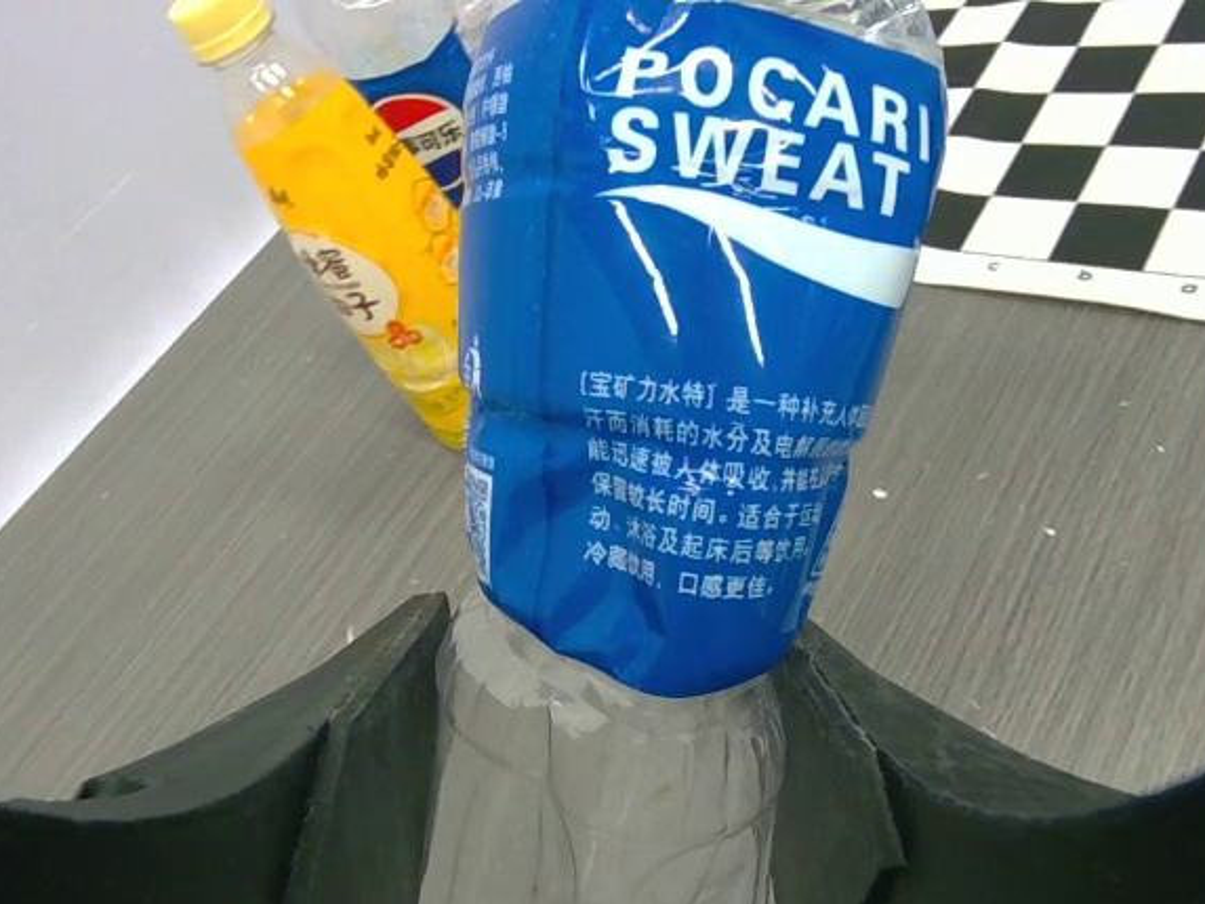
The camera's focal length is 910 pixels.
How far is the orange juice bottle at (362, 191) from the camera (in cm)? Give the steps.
Actual span ≈ 5.9 cm
Endpoints: (291, 242), (412, 156)
Span in the image = √((412 − 291)² + (242 − 156)²) = 148 px
Distance = focal length × actual span ÷ span in the image = 910 × 5.9 ÷ 148 = 36.3 cm
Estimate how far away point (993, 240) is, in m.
0.40
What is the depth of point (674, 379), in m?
0.09
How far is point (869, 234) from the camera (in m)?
0.09
